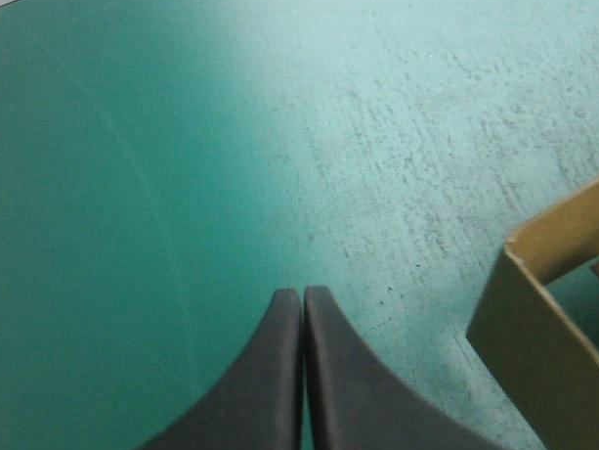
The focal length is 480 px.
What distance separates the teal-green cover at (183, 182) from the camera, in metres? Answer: 0.453 m
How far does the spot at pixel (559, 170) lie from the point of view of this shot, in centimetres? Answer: 40.5 cm
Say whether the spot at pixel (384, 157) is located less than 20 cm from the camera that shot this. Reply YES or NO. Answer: NO
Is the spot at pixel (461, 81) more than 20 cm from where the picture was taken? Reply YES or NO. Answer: YES
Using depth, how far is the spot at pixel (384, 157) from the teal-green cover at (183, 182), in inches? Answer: 7.4 in
